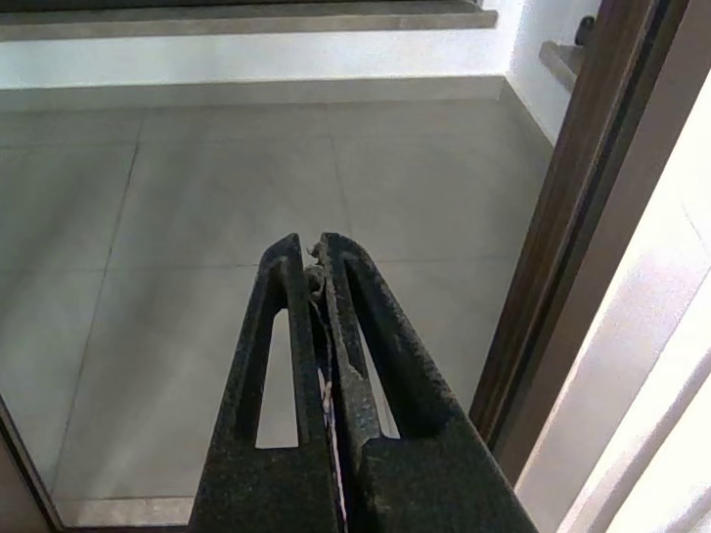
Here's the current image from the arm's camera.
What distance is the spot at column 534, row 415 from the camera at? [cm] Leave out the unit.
71.6
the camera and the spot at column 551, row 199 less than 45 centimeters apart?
No
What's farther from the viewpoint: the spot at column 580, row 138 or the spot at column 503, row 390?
spot at column 503, row 390
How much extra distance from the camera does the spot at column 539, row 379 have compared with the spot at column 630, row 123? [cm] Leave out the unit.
19.4
